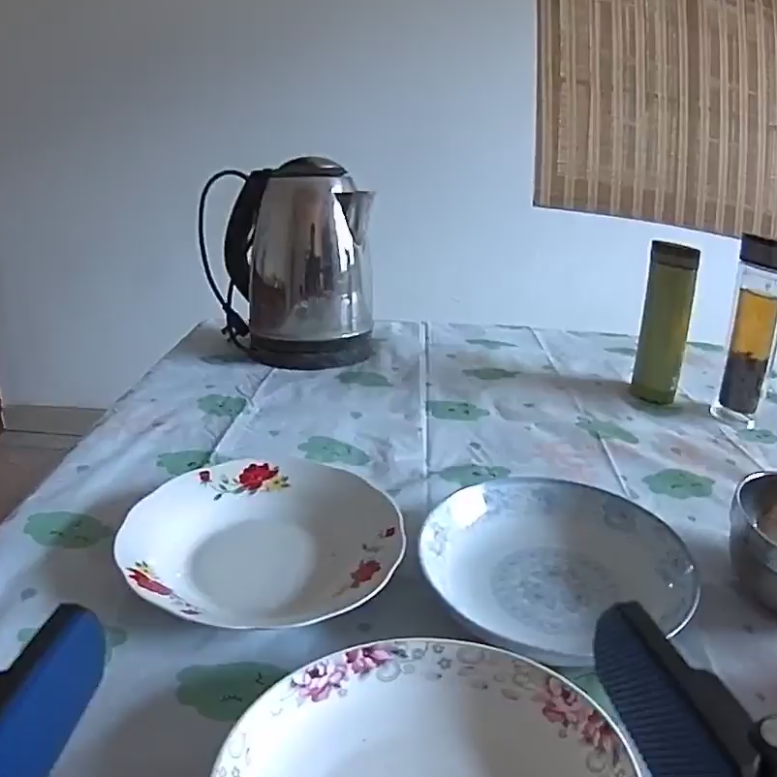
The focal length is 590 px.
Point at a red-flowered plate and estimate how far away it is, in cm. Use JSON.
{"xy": [259, 541], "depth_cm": 38.7}
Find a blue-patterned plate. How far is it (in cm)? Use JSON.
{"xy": [557, 565], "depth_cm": 36.3}
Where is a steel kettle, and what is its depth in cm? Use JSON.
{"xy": [301, 262], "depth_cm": 67.5}
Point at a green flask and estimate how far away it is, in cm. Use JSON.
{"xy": [665, 325], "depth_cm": 59.6}
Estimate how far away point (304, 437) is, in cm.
53.6
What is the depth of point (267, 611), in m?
0.326
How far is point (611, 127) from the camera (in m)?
1.647
